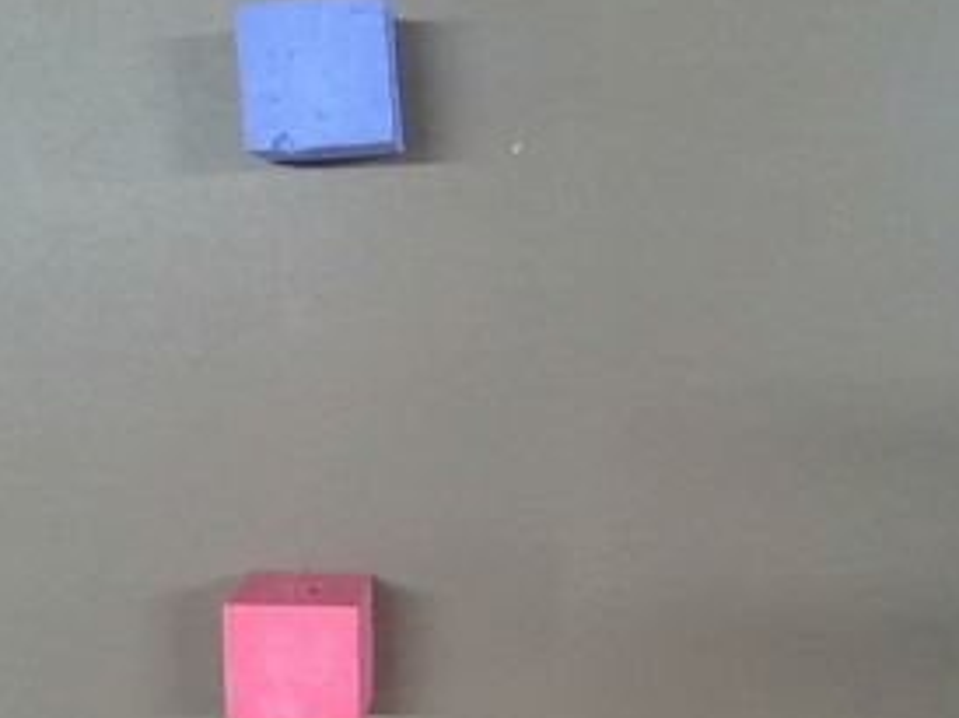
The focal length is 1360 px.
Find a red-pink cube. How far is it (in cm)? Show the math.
Pixel: (302, 656)
Edges: (222, 654), (376, 654)
Span in the image = 376 - 222 = 154 px
Actual span: about 6.8 cm
Depth = focal length * actual span / span in the image = 1360 * 6.8 / 154 = 60.1 cm
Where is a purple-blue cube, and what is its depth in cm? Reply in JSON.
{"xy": [320, 71], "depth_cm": 54.5}
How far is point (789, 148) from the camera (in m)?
0.60
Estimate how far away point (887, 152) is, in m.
0.60
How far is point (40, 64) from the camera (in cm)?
60.5
